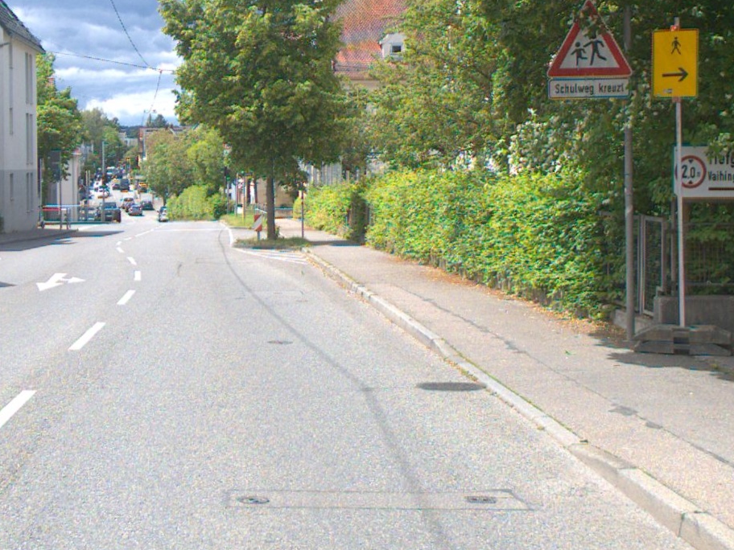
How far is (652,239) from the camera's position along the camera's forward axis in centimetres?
1364

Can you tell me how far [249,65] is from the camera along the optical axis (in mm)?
40266

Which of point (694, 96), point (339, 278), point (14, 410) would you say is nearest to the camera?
point (14, 410)

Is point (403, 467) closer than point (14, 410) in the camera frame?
Yes

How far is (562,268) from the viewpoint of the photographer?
16414 mm

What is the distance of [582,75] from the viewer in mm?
13044

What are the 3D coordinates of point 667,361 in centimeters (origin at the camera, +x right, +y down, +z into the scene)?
(266, 73, 1200)

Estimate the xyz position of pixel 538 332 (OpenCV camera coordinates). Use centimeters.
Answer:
(179, 57, 1403)

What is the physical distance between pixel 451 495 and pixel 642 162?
7.61 m

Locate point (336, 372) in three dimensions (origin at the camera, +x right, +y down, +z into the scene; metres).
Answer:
(-0.28, 0.83, 11.72)

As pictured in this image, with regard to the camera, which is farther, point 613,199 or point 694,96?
point 613,199

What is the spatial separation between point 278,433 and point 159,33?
34140mm

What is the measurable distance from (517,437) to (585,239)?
23.3 feet

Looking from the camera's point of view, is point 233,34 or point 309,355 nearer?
point 309,355

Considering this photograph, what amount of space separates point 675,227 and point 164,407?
589 cm

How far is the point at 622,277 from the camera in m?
14.1

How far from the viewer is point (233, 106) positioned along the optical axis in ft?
130

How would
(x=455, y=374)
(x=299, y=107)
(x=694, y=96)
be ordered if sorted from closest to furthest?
(x=455, y=374) < (x=694, y=96) < (x=299, y=107)

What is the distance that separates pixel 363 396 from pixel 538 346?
324 centimetres

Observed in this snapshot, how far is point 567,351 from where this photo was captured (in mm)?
12560

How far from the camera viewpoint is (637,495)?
705 centimetres

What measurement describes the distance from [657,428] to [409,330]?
6.97m

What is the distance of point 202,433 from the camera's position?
8.70 meters
